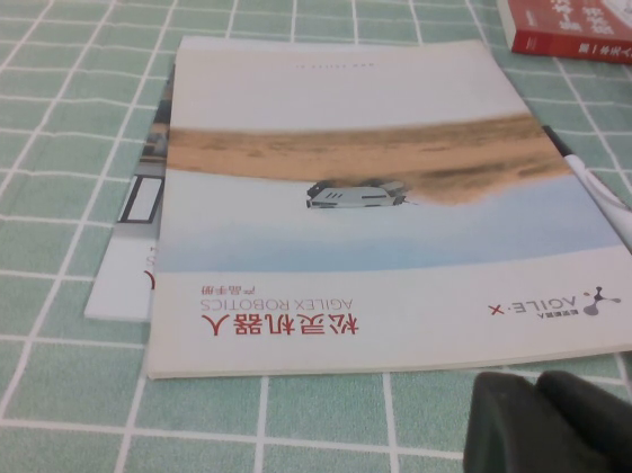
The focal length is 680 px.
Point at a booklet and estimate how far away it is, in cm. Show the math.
Position in the image: (375, 213)
Edge pixels: (165, 207), (596, 207)
Apparent size = 596 − 165 = 431 px
Real size ≈ 22.4 cm
Distance = focal length × real size / apparent size = 680 × 22.4 / 431 = 35.3 cm
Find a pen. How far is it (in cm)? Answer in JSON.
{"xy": [615, 211], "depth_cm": 35.2}
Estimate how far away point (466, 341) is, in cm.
29.0
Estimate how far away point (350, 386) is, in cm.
27.7
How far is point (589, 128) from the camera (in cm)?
42.6
